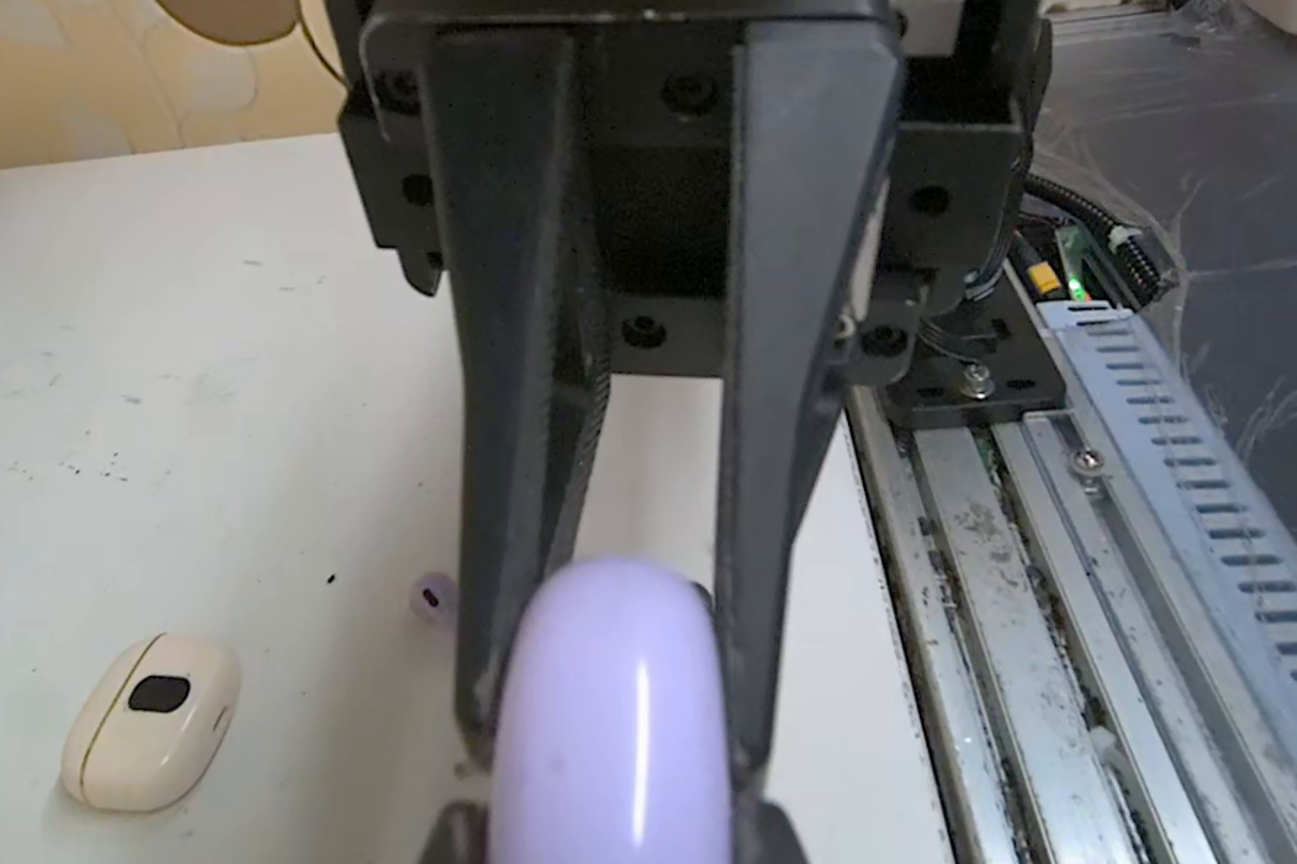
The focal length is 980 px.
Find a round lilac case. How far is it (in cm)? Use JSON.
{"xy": [611, 775], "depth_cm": 7.9}
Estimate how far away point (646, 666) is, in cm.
8.7
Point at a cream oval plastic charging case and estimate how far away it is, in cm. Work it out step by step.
Pixel: (155, 716)
Edge pixels: (92, 695), (213, 755)
Apparent size = √((213 - 92)² + (755 - 695)²) = 135 px
Real size ≈ 4.2 cm
Depth = focal length × real size / apparent size = 980 × 4.2 / 135 = 30.5 cm
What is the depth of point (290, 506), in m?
0.40
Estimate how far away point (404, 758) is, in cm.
29.9
